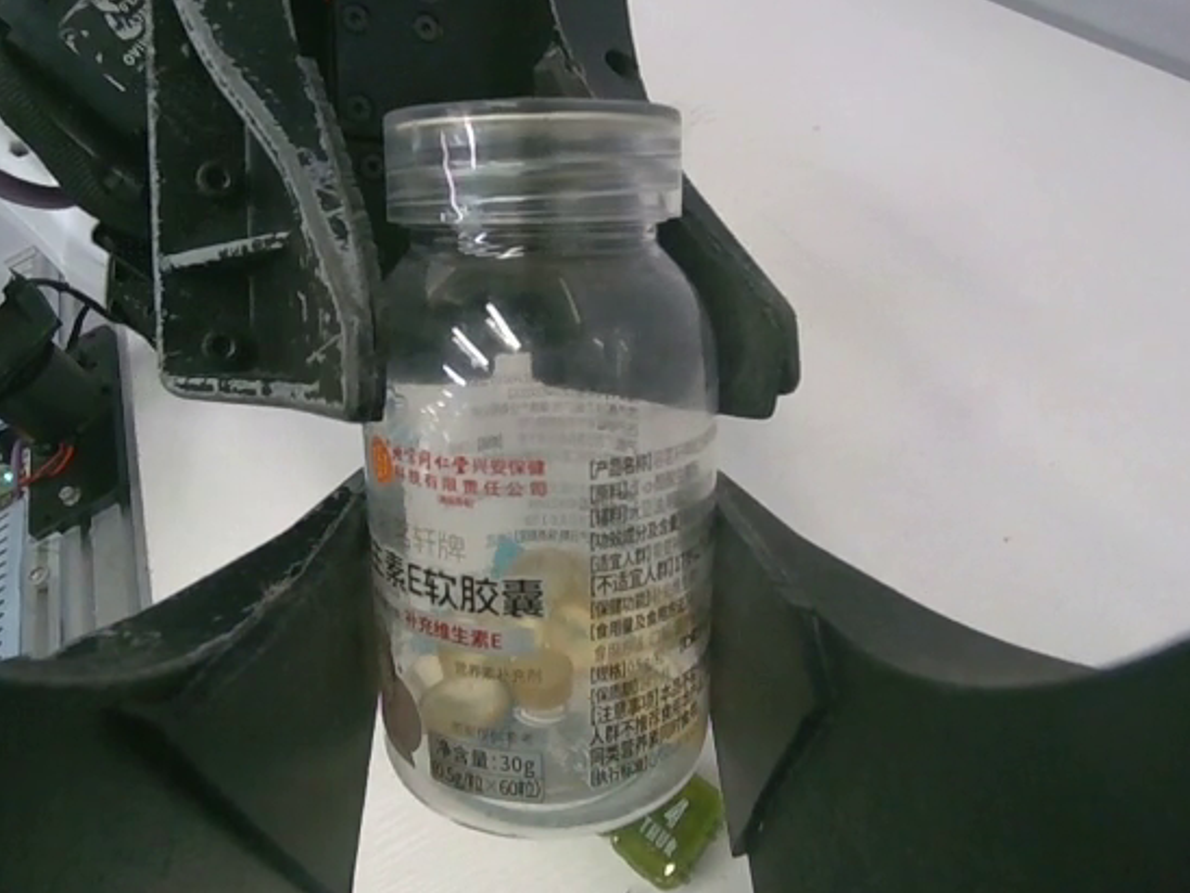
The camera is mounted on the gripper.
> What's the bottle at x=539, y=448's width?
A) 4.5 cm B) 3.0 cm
A
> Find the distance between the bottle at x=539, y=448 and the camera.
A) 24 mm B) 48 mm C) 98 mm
C
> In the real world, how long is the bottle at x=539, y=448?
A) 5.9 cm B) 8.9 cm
B
